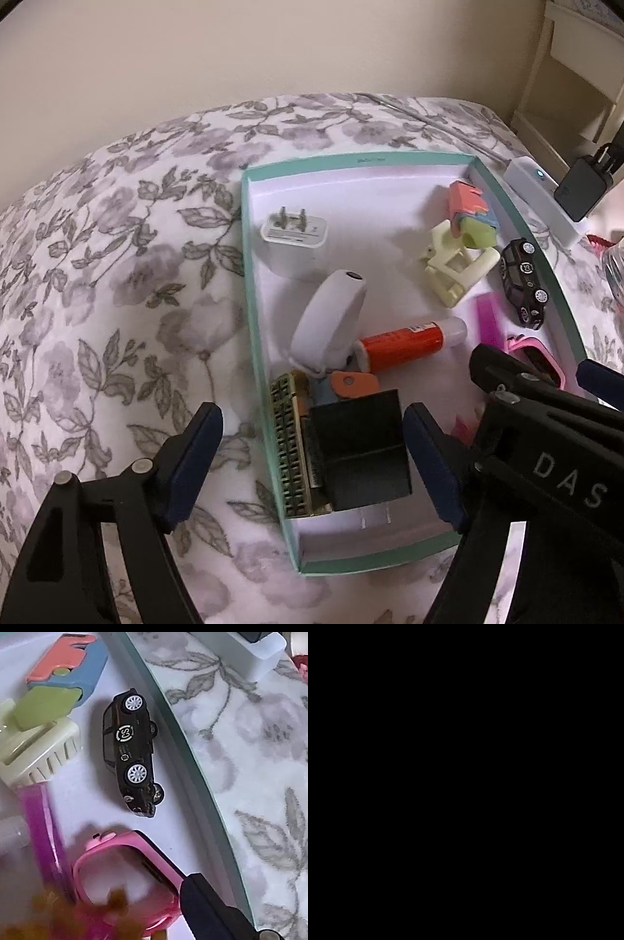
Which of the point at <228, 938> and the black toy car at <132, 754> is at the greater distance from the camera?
Looks like the black toy car at <132, 754>.
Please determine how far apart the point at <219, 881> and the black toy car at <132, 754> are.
87 millimetres
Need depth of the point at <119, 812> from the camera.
The point at <119, 812> sits about 175 millimetres away.
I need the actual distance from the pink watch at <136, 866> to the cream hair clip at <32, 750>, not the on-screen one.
Approximately 86 millimetres.
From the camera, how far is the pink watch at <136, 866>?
Somewhere near 165 millimetres.
